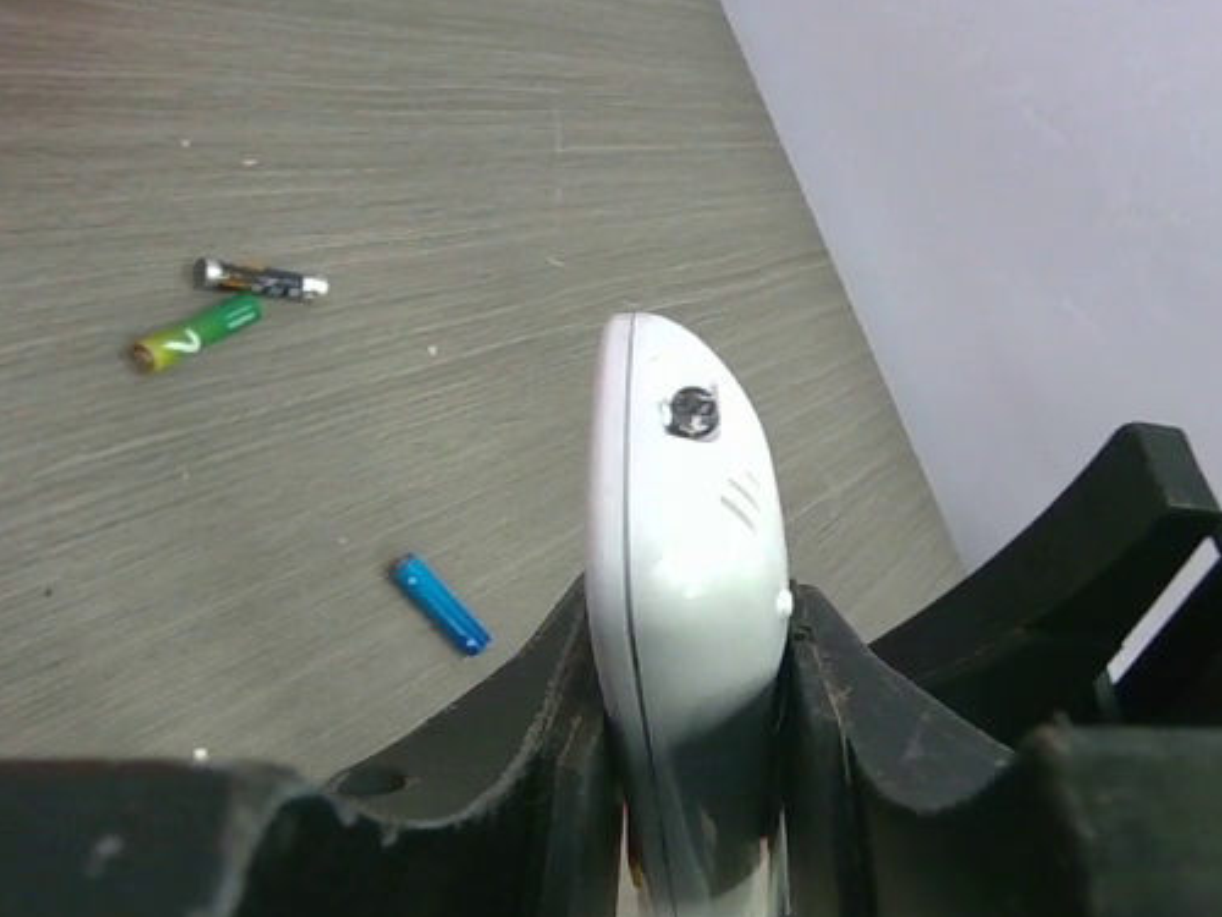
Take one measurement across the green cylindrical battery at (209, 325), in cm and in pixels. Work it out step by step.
True span ~ 4.2 cm
Opposite edges: (134, 364), (257, 302)
Span in pixels = sqrt((257 - 134)**2 + (364 - 302)**2) = 138 px
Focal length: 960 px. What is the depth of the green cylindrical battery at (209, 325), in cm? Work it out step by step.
Depth = focal length * true span / span in pixels = 960 * 4.2 / 138 = 29.2 cm
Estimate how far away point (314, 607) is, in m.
0.308
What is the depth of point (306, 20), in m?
0.379
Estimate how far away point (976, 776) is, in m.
0.076
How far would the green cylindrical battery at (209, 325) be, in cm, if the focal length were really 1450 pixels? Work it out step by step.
Depth = focal length * true span / span in pixels = 1450 * 4.2 / 138 = 44.1 cm
